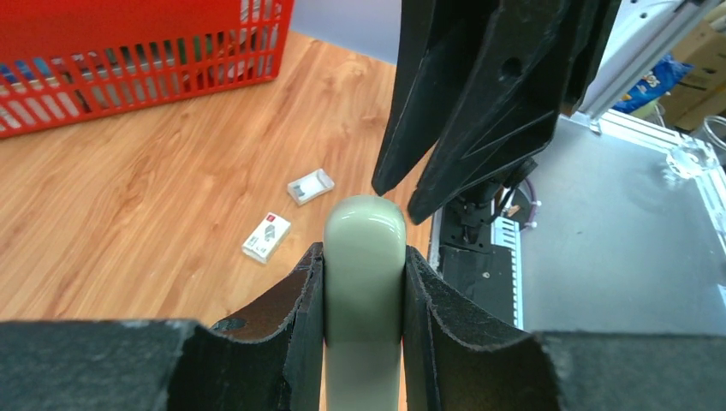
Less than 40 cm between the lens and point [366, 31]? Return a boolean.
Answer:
False
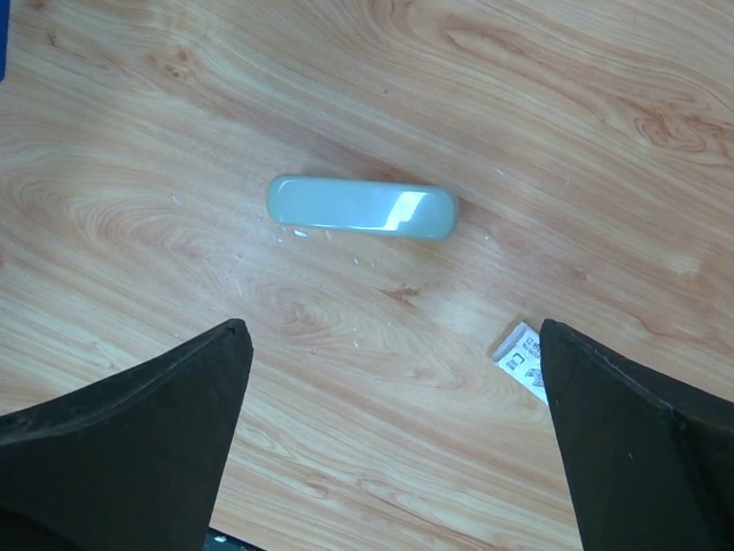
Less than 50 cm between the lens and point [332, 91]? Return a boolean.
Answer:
True
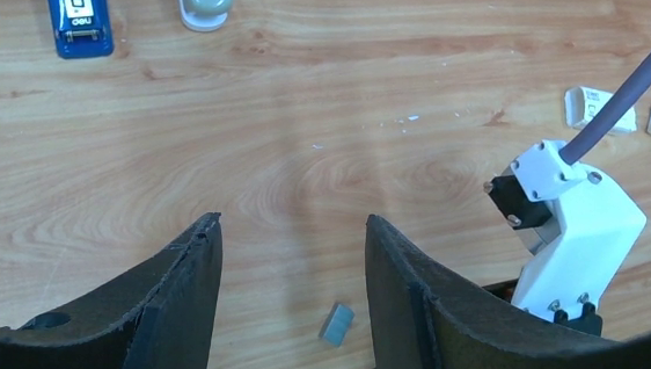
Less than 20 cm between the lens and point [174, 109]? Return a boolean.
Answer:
False
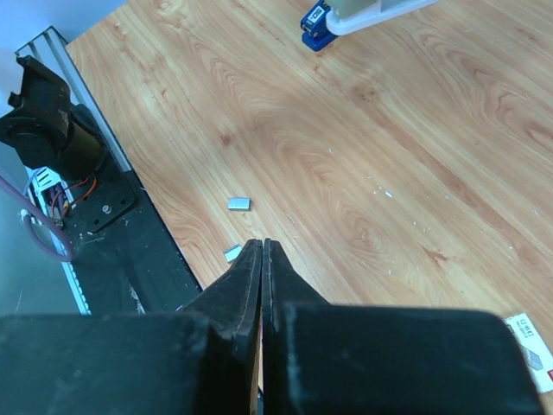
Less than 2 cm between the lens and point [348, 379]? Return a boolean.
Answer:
False
